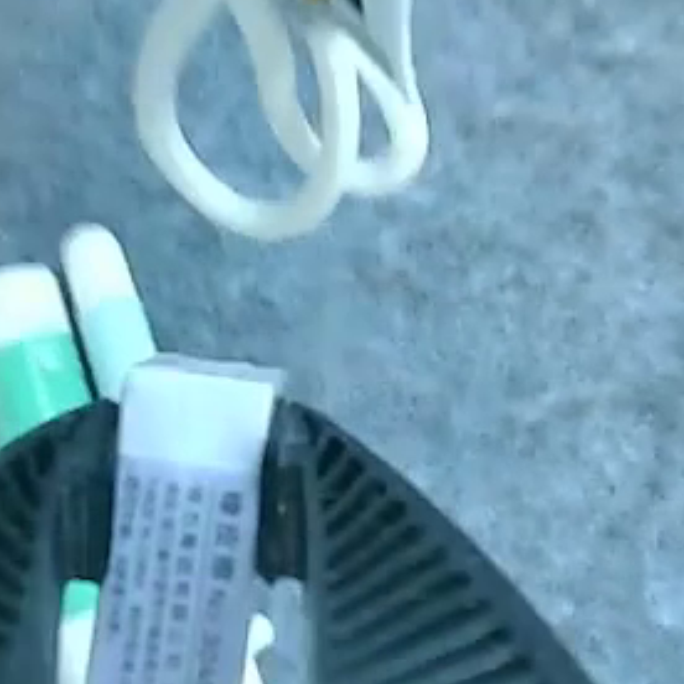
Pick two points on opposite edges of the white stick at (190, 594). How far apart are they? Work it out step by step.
Physical size ≈ 1.6 cm
Edges: (104, 583), (251, 603)
Apparent size = √((251 − 104)² + (603 − 583)²) = 148 px
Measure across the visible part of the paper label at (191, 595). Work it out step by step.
Physical size ≈ 1.6 cm
Edges: (104, 583), (254, 604)
Apparent size = √((254 − 104)² + (604 − 583)²) = 151 px
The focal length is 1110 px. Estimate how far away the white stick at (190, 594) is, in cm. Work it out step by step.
Depth = focal length × physical size / apparent size = 1110 × 1.6 / 148 = 12.0 cm
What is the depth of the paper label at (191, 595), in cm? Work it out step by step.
Depth = focal length × physical size / apparent size = 1110 × 1.6 / 151 = 11.8 cm
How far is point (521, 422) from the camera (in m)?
0.194
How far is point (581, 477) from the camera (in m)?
0.191
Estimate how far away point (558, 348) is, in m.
0.195
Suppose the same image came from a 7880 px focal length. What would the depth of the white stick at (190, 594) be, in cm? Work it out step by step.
Depth = focal length × physical size / apparent size = 7880 × 1.6 / 148 = 85.2 cm
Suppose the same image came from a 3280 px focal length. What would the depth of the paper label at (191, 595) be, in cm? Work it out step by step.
Depth = focal length × physical size / apparent size = 3280 × 1.6 / 151 = 34.8 cm
